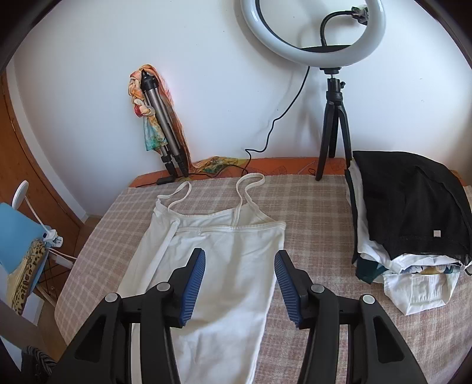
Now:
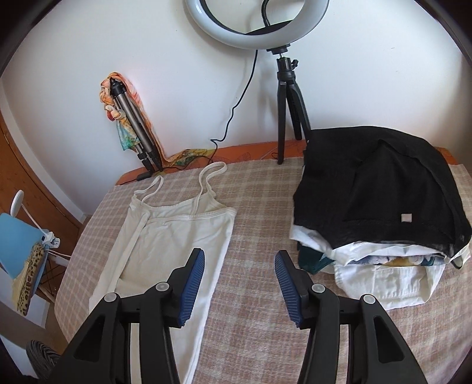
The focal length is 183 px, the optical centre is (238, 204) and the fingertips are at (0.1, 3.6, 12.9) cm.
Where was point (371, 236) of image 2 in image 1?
[414, 248]
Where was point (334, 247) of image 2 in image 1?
[391, 259]
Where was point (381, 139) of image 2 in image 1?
[416, 165]
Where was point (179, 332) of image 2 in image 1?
[232, 351]
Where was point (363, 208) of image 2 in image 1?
[410, 225]
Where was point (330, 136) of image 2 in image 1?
[373, 158]
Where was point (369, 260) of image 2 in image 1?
[410, 269]
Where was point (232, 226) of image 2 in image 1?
[283, 240]
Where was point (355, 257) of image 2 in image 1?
[403, 267]
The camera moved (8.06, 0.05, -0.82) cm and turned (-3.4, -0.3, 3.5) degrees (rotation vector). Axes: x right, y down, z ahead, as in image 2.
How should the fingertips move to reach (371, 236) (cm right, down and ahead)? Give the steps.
Match in image 1: (414, 248)
Lens distortion: too large to triangulate
Depth ≈ 14.2 cm
Right of the camera ≈ 13.0 cm
Down from the camera ≈ 3.0 cm
From the fingertips = (right, down, depth) - fingertips = (13.0, 3.0, 14.2) - (0.1, 3.6, 12.9) = (12.9, -0.6, 1.3) cm
Between the fingers? no
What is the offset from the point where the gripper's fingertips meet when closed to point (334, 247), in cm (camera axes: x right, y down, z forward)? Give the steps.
Match in image 1: (391, 259)
Lens distortion: too large to triangulate
Depth ≈ 14.9 cm
Right of the camera ≈ 8.8 cm
Down from the camera ≈ 4.0 cm
From the fingertips = (right, down, depth) - fingertips = (8.8, 4.0, 14.9) - (0.1, 3.6, 12.9) = (8.7, 0.4, 2.0) cm
Between the fingers? no
